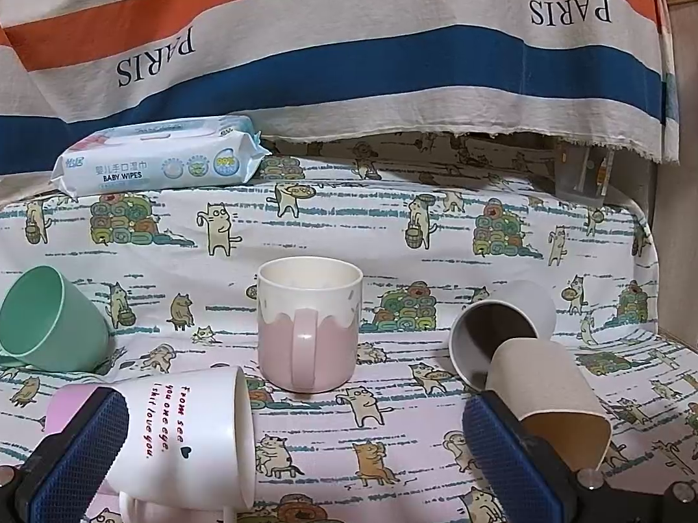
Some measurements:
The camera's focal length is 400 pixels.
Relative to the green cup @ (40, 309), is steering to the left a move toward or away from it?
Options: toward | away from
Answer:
toward
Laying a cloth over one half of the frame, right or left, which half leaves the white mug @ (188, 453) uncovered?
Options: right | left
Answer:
right
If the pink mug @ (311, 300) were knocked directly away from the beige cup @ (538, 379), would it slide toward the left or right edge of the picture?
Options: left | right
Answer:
left
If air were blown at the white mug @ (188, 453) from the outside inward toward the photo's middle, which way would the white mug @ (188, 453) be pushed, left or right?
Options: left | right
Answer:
right
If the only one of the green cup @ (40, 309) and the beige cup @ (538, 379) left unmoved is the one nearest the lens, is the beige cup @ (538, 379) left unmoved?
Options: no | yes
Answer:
yes
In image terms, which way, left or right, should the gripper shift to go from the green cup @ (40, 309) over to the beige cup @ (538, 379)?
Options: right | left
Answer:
right
